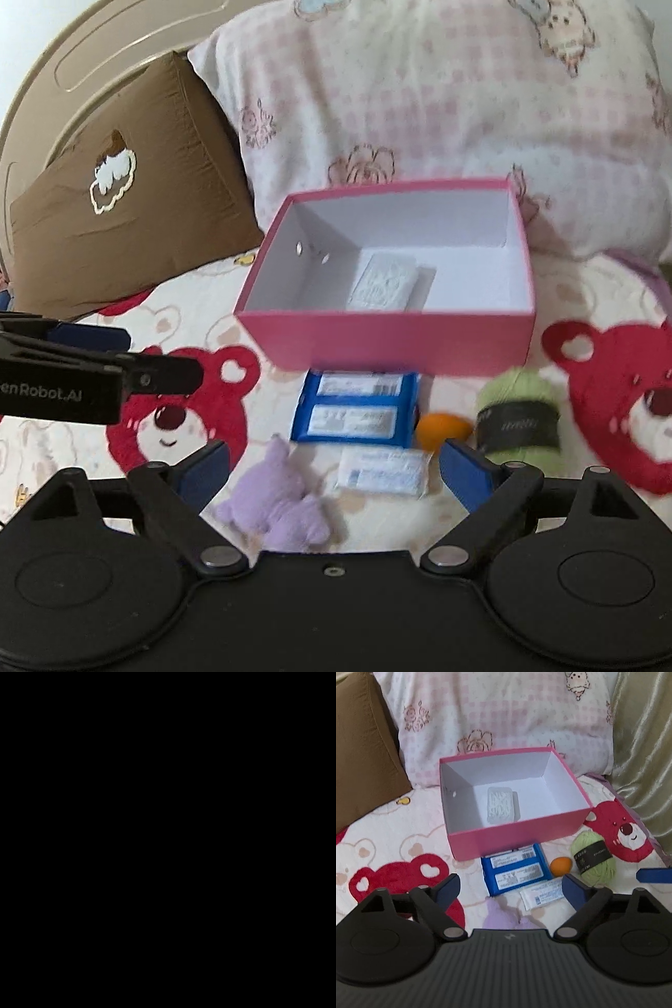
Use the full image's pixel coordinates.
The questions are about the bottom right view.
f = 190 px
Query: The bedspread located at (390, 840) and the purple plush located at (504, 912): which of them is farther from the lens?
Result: the bedspread
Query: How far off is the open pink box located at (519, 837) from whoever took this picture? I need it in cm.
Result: 36.5 cm
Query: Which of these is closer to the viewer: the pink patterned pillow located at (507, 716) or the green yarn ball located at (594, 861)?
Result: the green yarn ball
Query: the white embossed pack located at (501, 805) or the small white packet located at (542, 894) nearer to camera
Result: the small white packet
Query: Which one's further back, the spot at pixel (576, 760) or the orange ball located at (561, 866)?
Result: the spot at pixel (576, 760)
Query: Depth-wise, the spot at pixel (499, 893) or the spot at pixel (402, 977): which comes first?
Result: the spot at pixel (402, 977)
